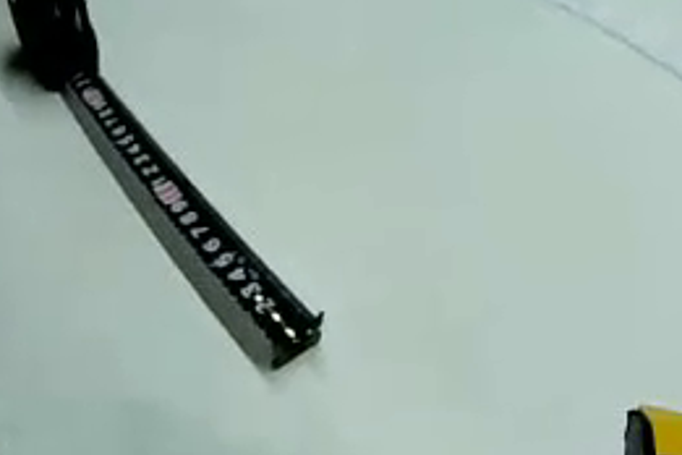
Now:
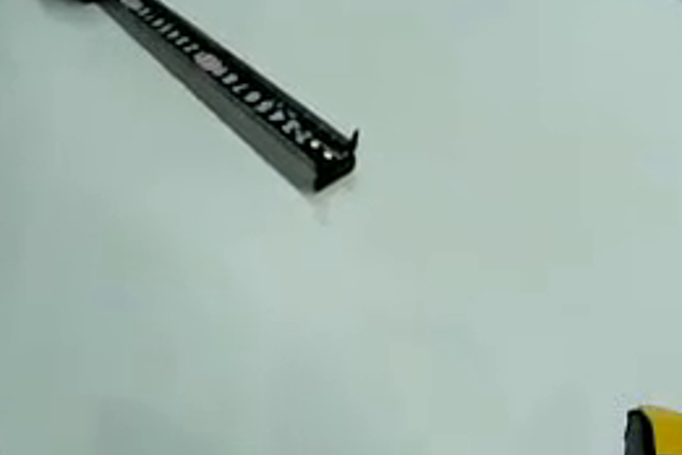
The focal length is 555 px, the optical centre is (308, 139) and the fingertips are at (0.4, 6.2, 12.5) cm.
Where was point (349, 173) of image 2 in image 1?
[313, 348]
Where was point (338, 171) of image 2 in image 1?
[300, 347]
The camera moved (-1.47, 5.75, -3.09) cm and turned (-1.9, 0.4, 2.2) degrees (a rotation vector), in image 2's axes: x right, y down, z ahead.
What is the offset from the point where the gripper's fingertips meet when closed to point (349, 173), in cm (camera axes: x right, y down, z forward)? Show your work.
In image 1: (313, 348)
Lens distortion: small
Without the rotation = (313, 348) rotated by (1.9, -0.4, -2.2) degrees = (317, 327)
Shift in y = 327 - 173 = 154 px
Pixels from centre = 327 - 139 = 188 px
Depth = (focal length * move down - pixels from centre * move ahead) / shift = (555 * 5.75 - 188 * (-3.09)) / 154 = (3191.25 - (-580.92)) / 154 = 3772.17 / 154 = 24.5 cm
Right of the camera = (x - centre x) * depth / focal length = (349 - 308) * 24.5 / 555 = 1.8 cm
Down from the camera = (y - centre y) * depth / focal length = (173 - 139) * 24.5 / 555 = 1.5 cm
Offset = (right, down, depth) - fingertips = (1.8, 1.5, 24.5) - (0.4, 6.2, 12.5) = (1.4, -4.7, 12.0) cm
Is that point where the fingertips would close? no
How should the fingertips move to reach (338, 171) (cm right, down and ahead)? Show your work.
In image 1: (300, 347)
Lens distortion: small
Without the rotation = (300, 347) rotated by (1.9, -0.4, -2.2) degrees = (304, 327)
Shift in y = 327 - 171 = 156 px
Pixels from centre = 327 - 139 = 188 px
Depth = (focal length * move down - pixels from centre * move ahead) / shift = (555 * 5.75 - 188 * (-3.09)) / 156 = (3191.25 - (-580.92)) / 156 = 3772.17 / 156 = 24.2 cm
Right of the camera = (x - centre x) * depth / focal length = (338 - 308) * 24.2 / 555 = 1.3 cm
Down from the camera = (y - centre y) * depth / focal length = (171 - 139) * 24.2 / 555 = 1.4 cm
Offset = (right, down, depth) - fingertips = (1.3, 1.4, 24.2) - (0.4, 6.2, 12.5) = (0.9, -4.8, 11.7) cm
Is that point where the fingertips would close? no
